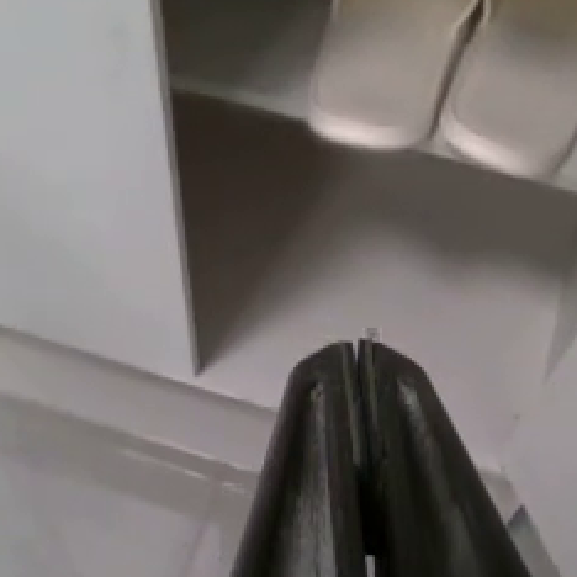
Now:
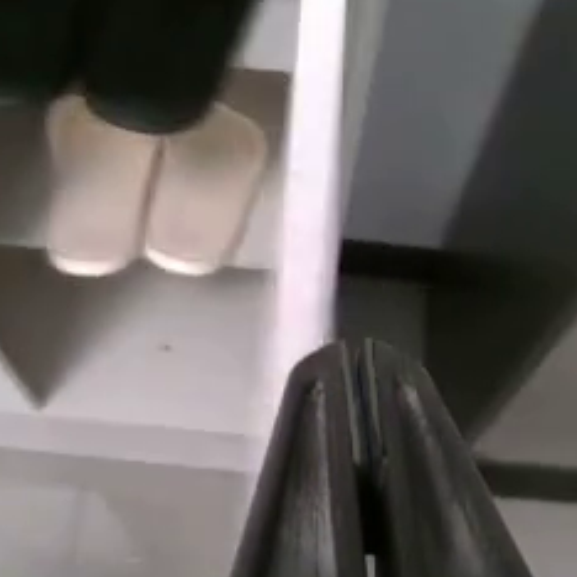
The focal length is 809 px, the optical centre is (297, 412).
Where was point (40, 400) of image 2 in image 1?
[201, 363]
